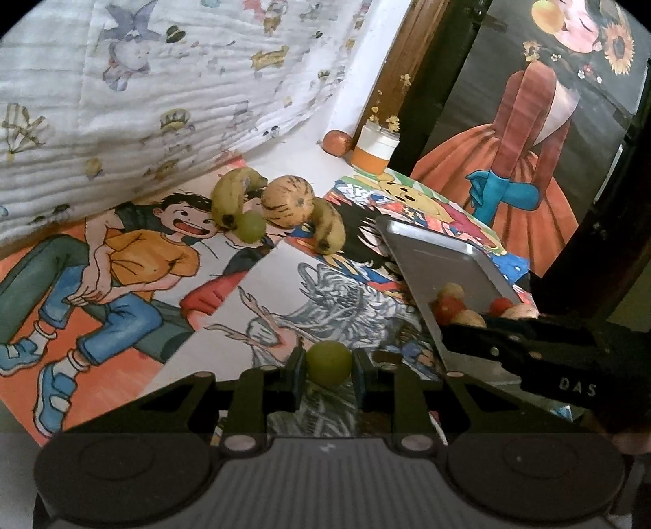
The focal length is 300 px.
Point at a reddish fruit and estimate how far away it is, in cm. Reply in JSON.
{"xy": [498, 305], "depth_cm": 30.5}
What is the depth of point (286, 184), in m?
0.273
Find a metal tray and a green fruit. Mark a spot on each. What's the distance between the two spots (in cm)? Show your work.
Metal tray: at (430, 259), depth ≈ 37.1 cm
Green fruit: at (328, 359), depth ≈ 14.3 cm
Difference in the image plane ≈ 14.7 cm
Depth difference = 37.1 - 14.3 = 22.8 cm
Distance = √(difference in the image plane² + depth difference²) = √(14.7² + 22.8²) = 27.1 cm
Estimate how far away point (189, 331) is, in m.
0.161
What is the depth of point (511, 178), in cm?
76.3
